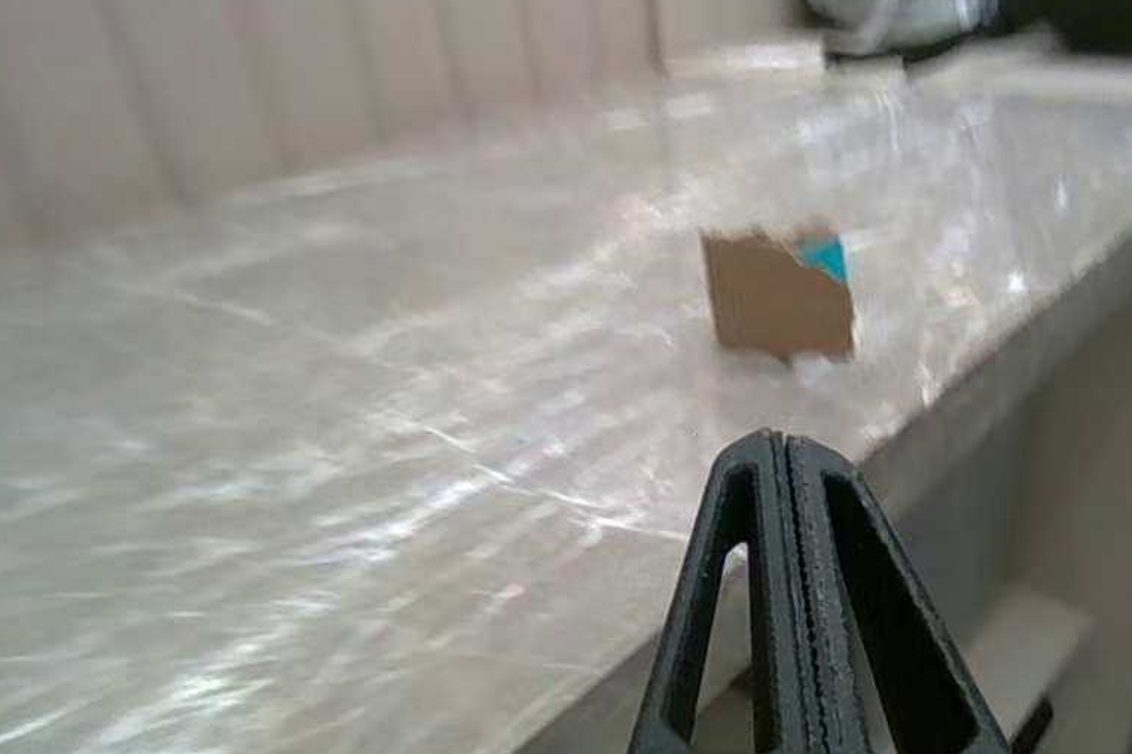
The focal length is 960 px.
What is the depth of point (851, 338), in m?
0.328
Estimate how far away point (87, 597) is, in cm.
26.7
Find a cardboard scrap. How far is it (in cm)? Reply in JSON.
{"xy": [780, 281], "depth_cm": 32.6}
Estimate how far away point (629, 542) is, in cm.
26.1
